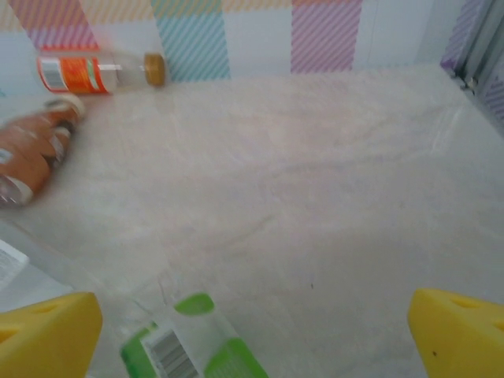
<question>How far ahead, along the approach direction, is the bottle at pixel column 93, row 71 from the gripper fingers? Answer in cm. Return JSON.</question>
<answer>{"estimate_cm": 34.4}</answer>
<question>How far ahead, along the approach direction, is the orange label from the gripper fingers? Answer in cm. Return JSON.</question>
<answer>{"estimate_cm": 34.3}</answer>
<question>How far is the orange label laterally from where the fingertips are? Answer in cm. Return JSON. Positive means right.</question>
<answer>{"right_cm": -22.1}</answer>
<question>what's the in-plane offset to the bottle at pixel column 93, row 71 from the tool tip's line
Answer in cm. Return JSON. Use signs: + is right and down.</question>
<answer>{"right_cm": -19.8, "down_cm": -3.6}</answer>
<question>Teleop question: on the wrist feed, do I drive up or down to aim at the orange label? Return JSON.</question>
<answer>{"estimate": "up"}</answer>
